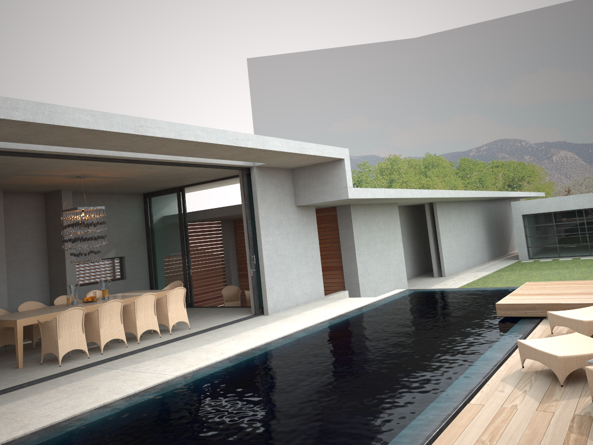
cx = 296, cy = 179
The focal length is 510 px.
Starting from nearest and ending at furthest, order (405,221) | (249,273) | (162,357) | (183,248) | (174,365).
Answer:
(174,365), (162,357), (249,273), (183,248), (405,221)

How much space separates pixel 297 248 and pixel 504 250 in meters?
19.6

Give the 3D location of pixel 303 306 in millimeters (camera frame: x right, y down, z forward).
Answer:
(155, 2942, 11890)

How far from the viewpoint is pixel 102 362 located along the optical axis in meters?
7.96

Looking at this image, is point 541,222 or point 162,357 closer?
point 162,357

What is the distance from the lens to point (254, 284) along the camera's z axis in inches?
439

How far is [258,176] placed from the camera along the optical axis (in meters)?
11.5

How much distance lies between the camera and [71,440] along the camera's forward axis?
4.83 metres

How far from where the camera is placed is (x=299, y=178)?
40.8ft

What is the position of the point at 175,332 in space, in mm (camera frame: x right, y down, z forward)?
(-2353, 2973, 9926)

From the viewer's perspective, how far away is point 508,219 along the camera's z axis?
98.0 ft

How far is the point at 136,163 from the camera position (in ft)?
29.9

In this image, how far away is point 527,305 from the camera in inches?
315

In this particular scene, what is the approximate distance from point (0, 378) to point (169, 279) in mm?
6533

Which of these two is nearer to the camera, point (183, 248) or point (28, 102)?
point (28, 102)

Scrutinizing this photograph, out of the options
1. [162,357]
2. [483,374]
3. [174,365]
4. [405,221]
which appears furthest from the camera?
[405,221]

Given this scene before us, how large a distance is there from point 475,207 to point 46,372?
69.6 feet

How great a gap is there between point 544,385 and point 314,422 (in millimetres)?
2257

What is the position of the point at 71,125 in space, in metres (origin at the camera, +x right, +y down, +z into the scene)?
(-2.74, -0.66, 6.24)

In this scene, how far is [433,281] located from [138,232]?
35.8 ft

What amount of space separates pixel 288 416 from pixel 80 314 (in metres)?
4.90

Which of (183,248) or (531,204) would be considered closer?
(183,248)

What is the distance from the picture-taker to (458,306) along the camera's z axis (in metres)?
9.81
